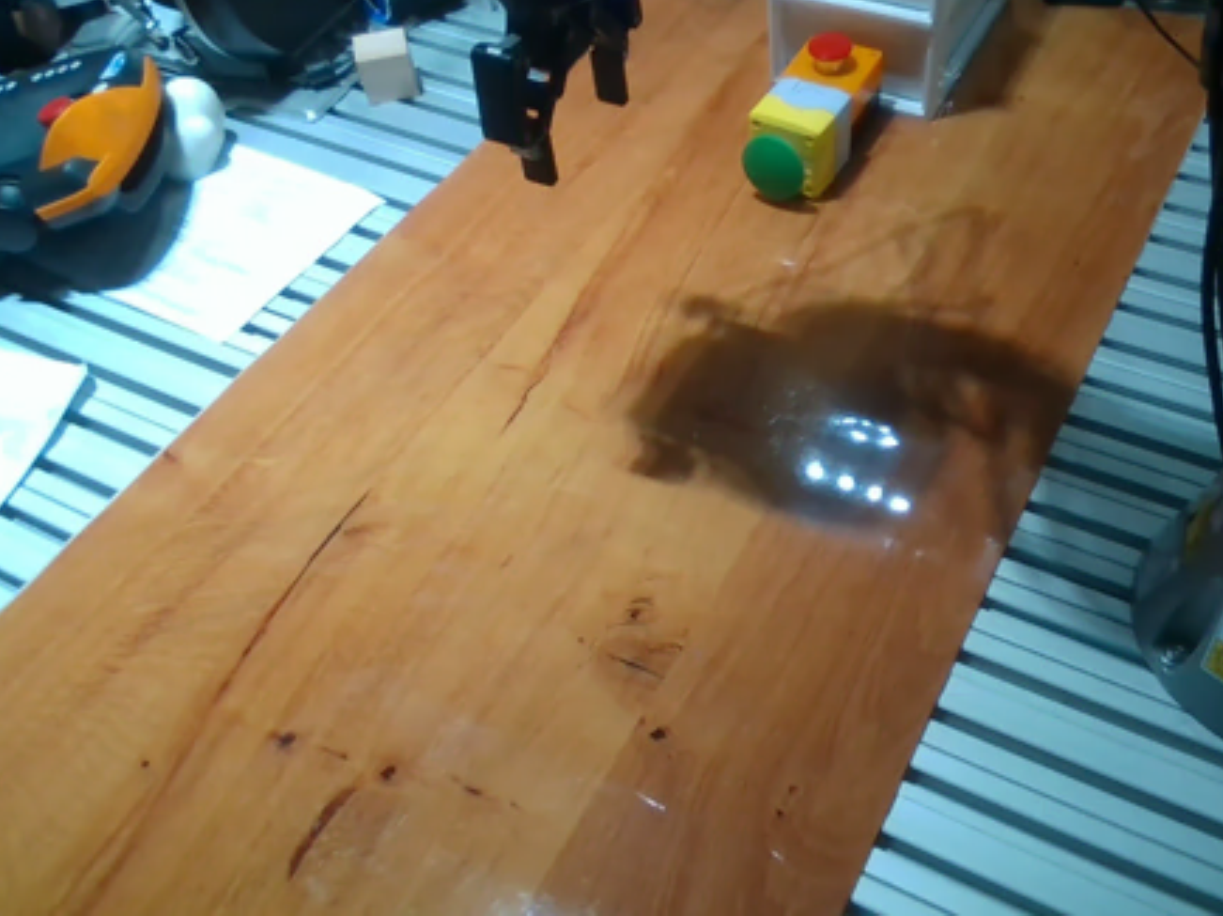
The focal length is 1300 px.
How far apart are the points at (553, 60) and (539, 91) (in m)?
0.020
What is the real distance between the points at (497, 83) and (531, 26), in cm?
3.8
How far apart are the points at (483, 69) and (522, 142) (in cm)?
4.8
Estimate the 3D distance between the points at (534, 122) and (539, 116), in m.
0.005
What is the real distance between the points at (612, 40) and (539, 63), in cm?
6.8
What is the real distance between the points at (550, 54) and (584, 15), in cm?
3.6
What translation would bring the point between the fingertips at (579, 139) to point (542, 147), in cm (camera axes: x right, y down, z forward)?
-1.5, 1.6, -5.3
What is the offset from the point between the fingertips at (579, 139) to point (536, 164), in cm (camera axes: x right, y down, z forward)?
-1.9, 2.6, -4.9
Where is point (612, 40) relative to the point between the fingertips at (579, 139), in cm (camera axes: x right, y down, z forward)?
2.5, -5.4, -3.3
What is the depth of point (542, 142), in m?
0.782
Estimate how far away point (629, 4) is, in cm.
82.1
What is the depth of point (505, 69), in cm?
72.3
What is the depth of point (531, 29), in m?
0.738
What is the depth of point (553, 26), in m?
0.751
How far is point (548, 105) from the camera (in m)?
0.770
